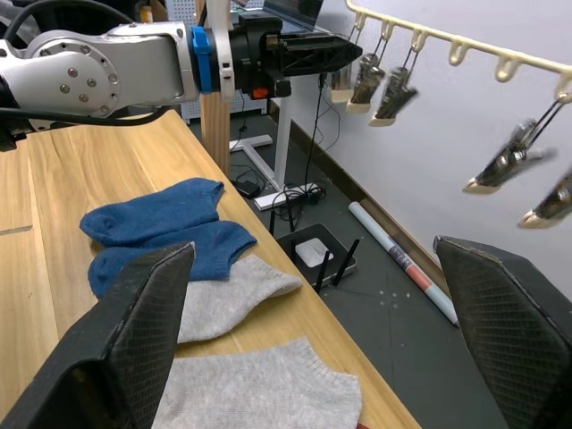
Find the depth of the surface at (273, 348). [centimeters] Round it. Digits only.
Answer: 33
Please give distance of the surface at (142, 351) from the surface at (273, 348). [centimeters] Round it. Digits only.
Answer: 28
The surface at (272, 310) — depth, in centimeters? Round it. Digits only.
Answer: 37
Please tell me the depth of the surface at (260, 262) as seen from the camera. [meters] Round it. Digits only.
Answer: 0.40
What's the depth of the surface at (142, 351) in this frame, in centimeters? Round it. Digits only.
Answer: 7
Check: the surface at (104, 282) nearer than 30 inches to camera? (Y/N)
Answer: Y
